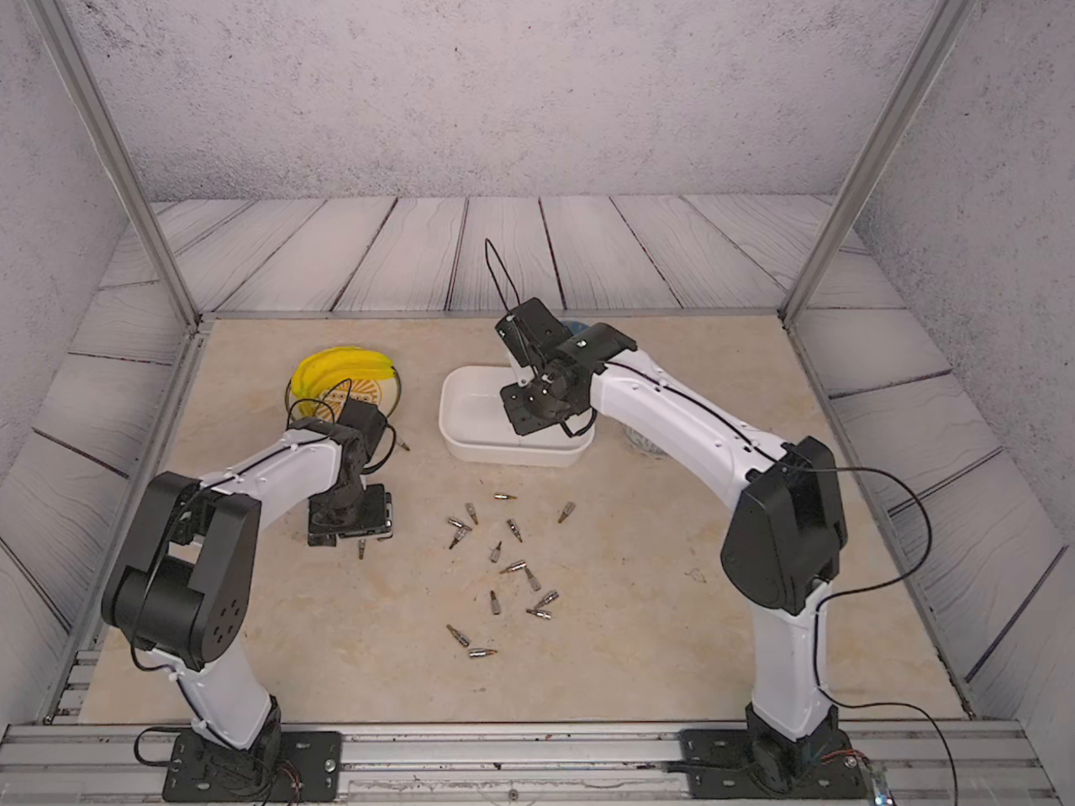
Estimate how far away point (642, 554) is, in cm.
92.6
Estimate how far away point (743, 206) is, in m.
1.10
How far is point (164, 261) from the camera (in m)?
1.14
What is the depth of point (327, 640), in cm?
84.4
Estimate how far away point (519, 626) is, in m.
0.85
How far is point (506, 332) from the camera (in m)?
0.73
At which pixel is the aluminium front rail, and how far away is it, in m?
(385, 765), 0.757 m
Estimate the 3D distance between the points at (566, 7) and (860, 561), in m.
0.88
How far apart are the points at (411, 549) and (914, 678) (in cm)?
67.4
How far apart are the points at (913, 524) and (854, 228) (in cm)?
48.9
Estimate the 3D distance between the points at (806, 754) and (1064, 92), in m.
0.77
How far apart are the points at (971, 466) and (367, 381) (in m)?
0.89
